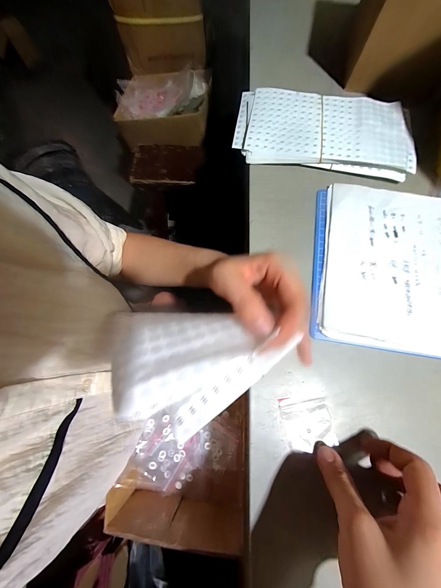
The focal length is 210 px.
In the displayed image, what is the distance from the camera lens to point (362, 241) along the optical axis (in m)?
0.275

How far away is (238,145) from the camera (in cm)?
32.4

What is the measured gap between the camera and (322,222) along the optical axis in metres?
0.288

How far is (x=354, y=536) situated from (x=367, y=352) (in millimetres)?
159

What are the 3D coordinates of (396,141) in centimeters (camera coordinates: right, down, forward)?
(25.1, -21.8, 30.4)

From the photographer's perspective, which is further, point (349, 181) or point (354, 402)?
point (349, 181)

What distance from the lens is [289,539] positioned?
201 mm

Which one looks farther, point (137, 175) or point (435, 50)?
point (137, 175)

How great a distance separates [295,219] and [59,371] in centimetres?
32.4

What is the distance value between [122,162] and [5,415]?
1498mm

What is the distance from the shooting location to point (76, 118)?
1.567 meters

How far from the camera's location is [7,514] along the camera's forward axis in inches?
6.05

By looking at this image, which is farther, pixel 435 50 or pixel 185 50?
pixel 185 50

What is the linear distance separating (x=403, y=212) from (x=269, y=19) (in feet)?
1.946

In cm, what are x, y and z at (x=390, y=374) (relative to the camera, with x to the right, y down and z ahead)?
(19.1, 9.1, 23.9)

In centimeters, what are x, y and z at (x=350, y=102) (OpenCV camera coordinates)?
(19.4, -28.5, 31.7)

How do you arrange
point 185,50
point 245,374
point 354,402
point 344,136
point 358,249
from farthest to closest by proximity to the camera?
point 185,50
point 344,136
point 358,249
point 354,402
point 245,374

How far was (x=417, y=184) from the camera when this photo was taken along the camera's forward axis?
0.985ft

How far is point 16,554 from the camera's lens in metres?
0.144

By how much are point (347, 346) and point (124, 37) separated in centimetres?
110.3

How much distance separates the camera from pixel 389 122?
12.17 inches

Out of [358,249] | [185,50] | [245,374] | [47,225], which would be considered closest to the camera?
[245,374]

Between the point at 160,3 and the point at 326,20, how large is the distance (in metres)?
0.529
